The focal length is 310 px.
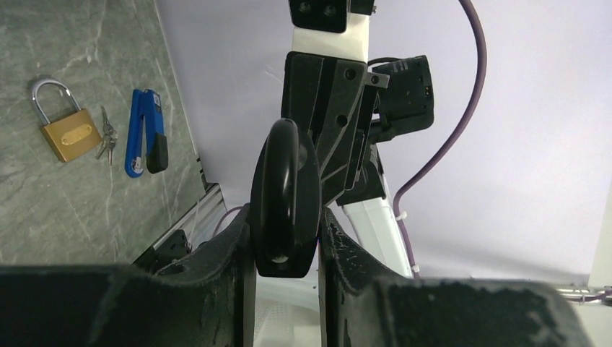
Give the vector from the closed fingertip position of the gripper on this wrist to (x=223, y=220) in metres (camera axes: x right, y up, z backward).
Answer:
(-0.207, -0.101, -0.661)

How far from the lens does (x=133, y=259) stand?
519 mm

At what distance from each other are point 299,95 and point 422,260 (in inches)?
27.04

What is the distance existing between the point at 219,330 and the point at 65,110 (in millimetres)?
478

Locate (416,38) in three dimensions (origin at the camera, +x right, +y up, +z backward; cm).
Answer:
(21.0, 25.9, -58.7)

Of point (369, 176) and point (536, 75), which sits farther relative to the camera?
point (536, 75)

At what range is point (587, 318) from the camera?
730mm

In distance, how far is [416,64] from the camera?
0.290 meters

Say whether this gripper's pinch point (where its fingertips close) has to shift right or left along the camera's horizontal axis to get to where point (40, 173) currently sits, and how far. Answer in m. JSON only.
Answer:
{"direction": "left", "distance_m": 0.322}

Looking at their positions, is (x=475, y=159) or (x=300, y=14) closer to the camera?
(x=300, y=14)

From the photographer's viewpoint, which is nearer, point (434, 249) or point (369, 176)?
point (369, 176)

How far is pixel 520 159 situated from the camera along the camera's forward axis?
0.640 m

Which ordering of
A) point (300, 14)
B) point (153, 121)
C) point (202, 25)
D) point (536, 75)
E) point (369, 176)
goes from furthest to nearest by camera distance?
point (202, 25) → point (536, 75) → point (153, 121) → point (369, 176) → point (300, 14)

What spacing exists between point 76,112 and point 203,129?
1.094 ft

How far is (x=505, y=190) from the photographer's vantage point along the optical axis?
2.198ft

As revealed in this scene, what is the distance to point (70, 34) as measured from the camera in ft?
1.406

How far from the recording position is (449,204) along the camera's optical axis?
2.316ft

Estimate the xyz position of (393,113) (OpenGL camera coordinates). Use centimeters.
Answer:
(8.7, 6.0, -30.5)

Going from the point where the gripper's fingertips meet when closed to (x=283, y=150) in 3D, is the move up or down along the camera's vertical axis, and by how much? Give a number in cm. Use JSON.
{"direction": "up", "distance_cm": 2.6}

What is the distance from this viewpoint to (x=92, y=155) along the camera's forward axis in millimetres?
452

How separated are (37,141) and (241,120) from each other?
0.395 m

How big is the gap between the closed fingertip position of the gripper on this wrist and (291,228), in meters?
0.041

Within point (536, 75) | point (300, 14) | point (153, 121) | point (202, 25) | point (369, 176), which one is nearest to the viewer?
point (300, 14)

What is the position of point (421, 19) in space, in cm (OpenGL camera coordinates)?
(21.6, 28.9, -57.3)

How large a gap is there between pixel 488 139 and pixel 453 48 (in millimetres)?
199

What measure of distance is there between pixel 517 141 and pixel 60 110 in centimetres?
78.5

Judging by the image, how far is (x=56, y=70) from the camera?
1.334 feet
